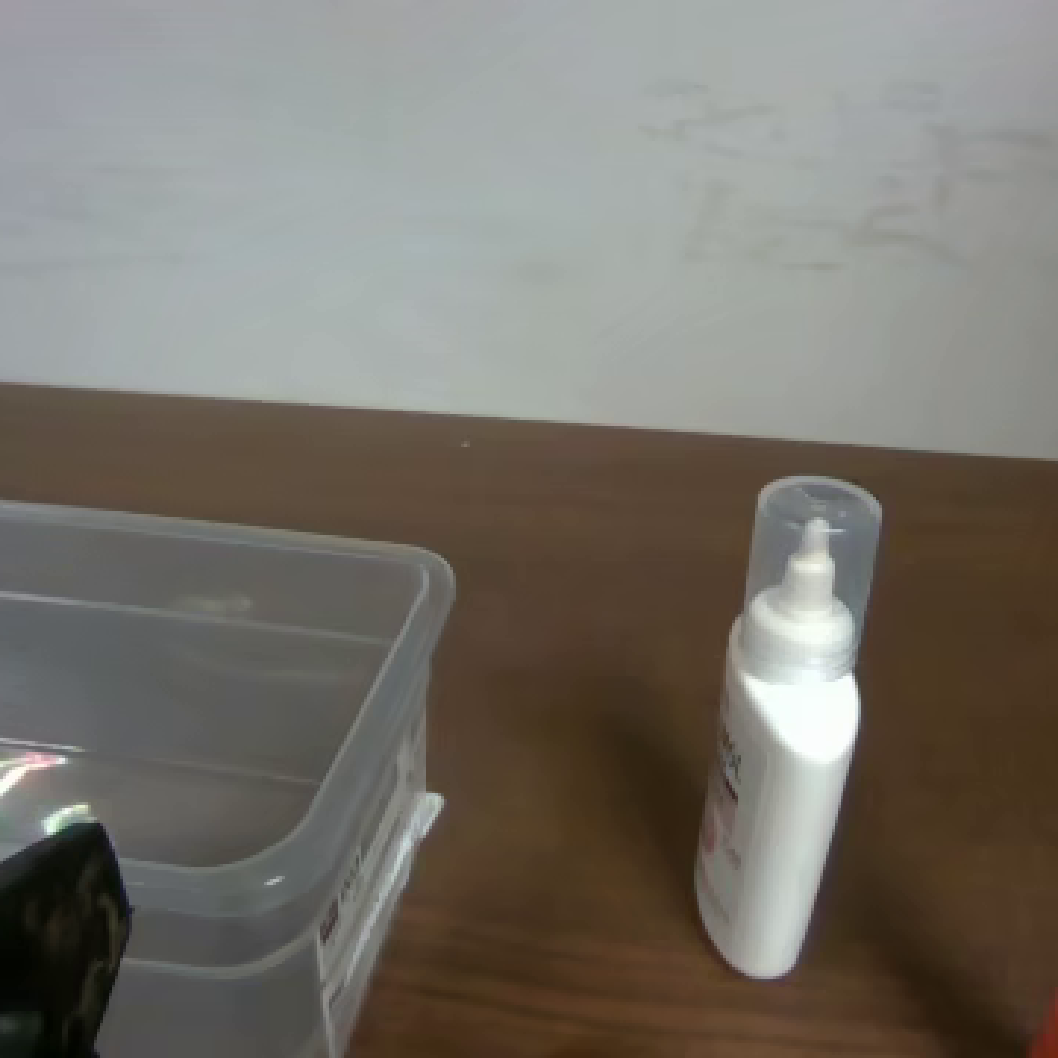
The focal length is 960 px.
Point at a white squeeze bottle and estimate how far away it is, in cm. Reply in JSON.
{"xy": [789, 692], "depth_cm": 23.7}
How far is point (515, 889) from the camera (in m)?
0.302
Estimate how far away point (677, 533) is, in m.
0.511
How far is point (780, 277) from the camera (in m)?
0.578
